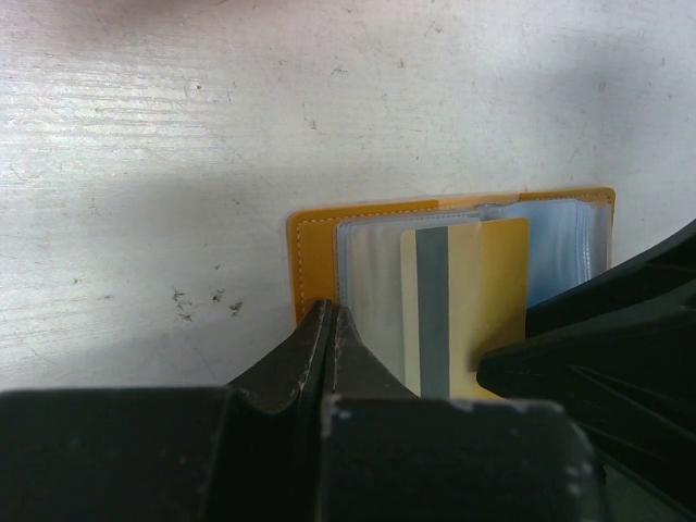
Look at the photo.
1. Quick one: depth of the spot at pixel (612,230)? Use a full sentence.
The spot at pixel (612,230) lies at roughly 21 cm from the camera.
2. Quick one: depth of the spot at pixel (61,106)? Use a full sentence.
The spot at pixel (61,106) lies at roughly 11 cm from the camera.
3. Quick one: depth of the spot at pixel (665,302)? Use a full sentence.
The spot at pixel (665,302) lies at roughly 12 cm from the camera.
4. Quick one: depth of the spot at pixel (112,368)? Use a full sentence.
The spot at pixel (112,368) lies at roughly 13 cm from the camera.
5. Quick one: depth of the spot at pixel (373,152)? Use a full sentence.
The spot at pixel (373,152) lies at roughly 15 cm from the camera.
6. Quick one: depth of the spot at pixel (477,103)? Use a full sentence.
The spot at pixel (477,103) lies at roughly 17 cm from the camera.
